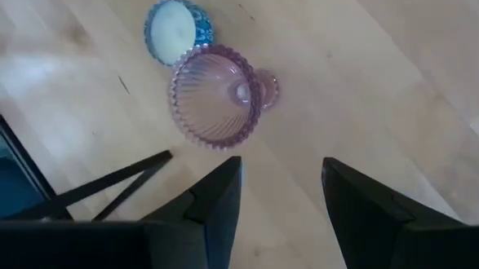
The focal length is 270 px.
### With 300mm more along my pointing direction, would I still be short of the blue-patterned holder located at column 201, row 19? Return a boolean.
false

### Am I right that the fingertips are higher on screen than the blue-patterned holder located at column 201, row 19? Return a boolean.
false

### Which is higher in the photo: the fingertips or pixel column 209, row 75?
pixel column 209, row 75

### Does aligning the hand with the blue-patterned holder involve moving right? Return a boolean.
false

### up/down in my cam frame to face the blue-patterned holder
up

